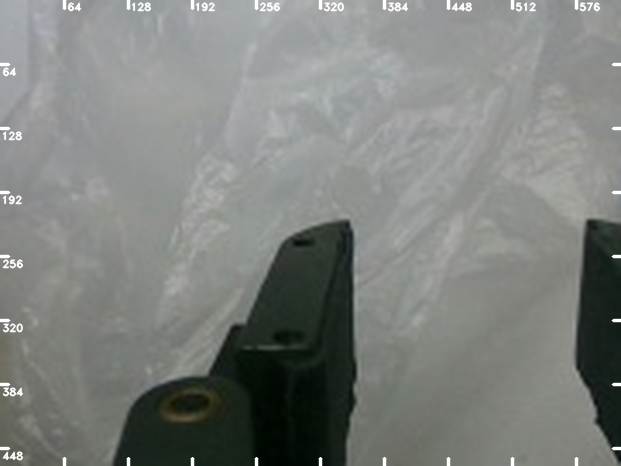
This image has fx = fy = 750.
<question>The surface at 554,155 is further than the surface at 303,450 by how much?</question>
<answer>0.100 meters.</answer>
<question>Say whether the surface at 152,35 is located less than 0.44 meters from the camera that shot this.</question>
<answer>Yes.</answer>
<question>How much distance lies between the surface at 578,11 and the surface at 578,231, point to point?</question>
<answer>0.070 meters.</answer>
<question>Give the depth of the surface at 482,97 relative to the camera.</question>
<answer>0.188 meters.</answer>
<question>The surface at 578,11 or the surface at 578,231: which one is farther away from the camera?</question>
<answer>The surface at 578,11.</answer>
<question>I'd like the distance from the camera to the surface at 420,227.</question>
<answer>0.172 meters.</answer>
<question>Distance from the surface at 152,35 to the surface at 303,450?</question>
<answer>0.169 meters.</answer>
